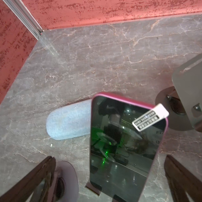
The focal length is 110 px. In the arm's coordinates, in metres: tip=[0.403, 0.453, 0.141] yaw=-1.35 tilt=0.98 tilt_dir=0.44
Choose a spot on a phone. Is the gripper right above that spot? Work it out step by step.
Phone: at (124, 145)
Going straight down, the gripper lands at: (117, 162)
Error right in the image: about 0.013 m
Error up in the image: about 0.015 m
Image right, in the arm's axes = (cos(yaw), sin(yaw)) = (cos(-1.35), sin(-1.35)) = (0.219, -0.976)
Image up, in the arm's axes = (-sin(yaw), cos(yaw)) = (0.976, 0.219)
Move = error right * image right + error up * image up = 0.013 * (0.219, -0.976) + 0.015 * (0.976, 0.219) = (0.017, -0.009) m
Goal = tip + move = (0.403, 0.453) + (0.017, -0.009) = (0.420, 0.444) m
Length of the move = sqrt(0.017^2 + (-0.009)^2) = 0.019 m
Lined up (within 0.02 m)? 0.019 < 0.02, so yes
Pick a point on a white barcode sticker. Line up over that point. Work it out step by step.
White barcode sticker: at (150, 117)
Going straight down, the gripper lands at: (117, 162)
Error right in the image: about 0.041 m
Error up in the image: about 0.032 m
Image right, in the arm's axes = (cos(yaw), sin(yaw)) = (cos(-1.35), sin(-1.35)) = (0.219, -0.976)
Image up, in the arm's axes = (-sin(yaw), cos(yaw)) = (0.976, 0.219)
Move = error right * image right + error up * image up = 0.041 * (0.219, -0.976) + 0.032 * (0.976, 0.219) = (0.040, -0.033) m
Goal = tip + move = (0.403, 0.453) + (0.040, -0.033) = (0.443, 0.420) m
Length of the move = sqrt(0.040^2 + (-0.033)^2) = 0.052 m
Already lined up (within 0.02 m)? 0.052 >= 0.02, so no
